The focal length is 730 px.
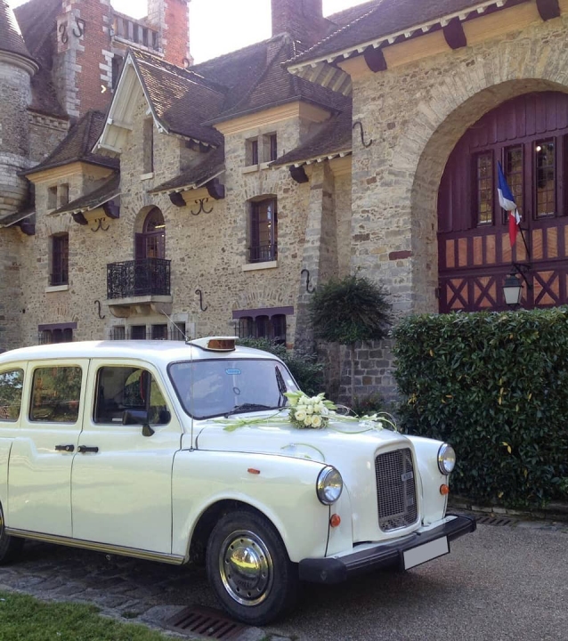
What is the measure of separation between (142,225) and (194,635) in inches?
698

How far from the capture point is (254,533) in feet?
15.3

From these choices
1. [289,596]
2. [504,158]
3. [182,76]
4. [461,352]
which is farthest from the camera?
[182,76]

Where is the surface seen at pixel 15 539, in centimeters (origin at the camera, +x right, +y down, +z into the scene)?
(-228, 186, 616)

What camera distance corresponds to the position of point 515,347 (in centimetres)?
790

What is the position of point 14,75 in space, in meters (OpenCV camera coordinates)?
(-8.92, -8.13, 24.06)

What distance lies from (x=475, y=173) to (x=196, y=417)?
34.5 feet

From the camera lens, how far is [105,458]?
547 cm

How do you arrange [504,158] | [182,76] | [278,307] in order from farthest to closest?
[182,76] > [278,307] > [504,158]

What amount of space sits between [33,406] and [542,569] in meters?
4.43

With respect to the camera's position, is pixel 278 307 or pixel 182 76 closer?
pixel 278 307

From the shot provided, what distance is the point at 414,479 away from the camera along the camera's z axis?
5203mm

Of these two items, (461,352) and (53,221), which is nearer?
(461,352)

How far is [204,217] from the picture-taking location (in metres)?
19.4

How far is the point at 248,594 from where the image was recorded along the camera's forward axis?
471cm

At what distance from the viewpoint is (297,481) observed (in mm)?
4520

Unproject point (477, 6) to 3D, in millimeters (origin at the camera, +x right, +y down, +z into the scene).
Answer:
(3154, -5112, 11828)

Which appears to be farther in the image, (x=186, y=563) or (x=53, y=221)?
(x=53, y=221)

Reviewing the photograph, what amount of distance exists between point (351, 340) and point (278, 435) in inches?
337

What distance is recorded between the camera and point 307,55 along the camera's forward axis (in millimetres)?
14406

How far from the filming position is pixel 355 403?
46.1ft

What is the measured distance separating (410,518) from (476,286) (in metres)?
9.71

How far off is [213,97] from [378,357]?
37.4ft
